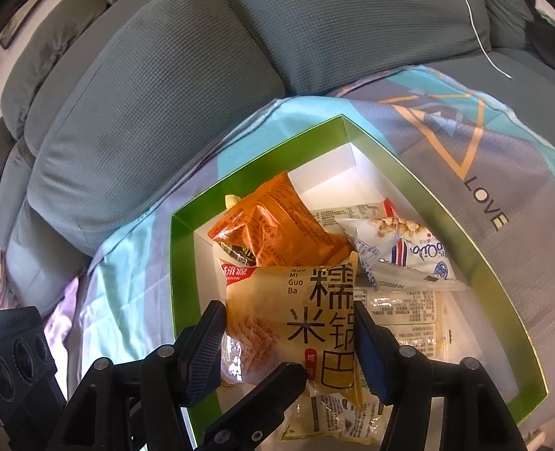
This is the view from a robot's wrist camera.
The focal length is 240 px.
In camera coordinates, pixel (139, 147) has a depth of 0.369 m.
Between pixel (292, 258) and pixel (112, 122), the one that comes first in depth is pixel (292, 258).
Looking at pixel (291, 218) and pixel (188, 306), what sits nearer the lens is pixel (291, 218).
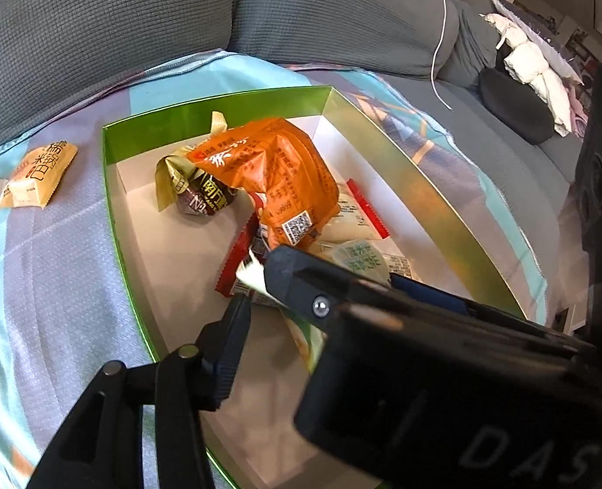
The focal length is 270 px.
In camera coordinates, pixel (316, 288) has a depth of 0.070 m.
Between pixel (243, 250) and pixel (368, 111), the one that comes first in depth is pixel (243, 250).
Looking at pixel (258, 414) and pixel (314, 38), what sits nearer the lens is pixel (258, 414).
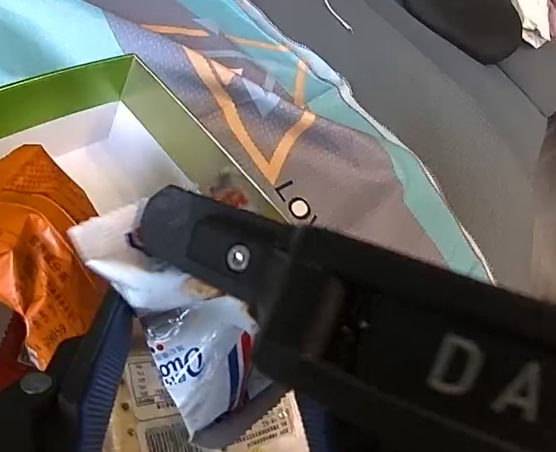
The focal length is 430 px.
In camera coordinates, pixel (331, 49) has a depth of 0.506 m.
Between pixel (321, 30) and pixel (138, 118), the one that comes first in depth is pixel (138, 118).
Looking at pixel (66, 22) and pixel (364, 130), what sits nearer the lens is pixel (66, 22).
